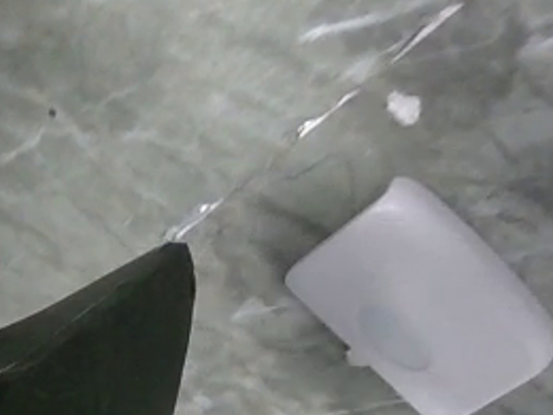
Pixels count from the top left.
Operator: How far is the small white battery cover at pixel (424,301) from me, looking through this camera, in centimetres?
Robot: Its depth is about 17.2 centimetres.
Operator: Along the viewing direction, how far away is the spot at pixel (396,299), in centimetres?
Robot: Roughly 17.3 centimetres from the viewpoint.
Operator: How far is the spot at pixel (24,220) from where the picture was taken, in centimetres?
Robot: It's about 18.6 centimetres away.
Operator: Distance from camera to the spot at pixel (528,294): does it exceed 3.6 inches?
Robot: yes
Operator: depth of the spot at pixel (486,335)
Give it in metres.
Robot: About 0.172 metres from the camera.
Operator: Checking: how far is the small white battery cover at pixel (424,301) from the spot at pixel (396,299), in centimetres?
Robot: They're about 0.6 centimetres apart.
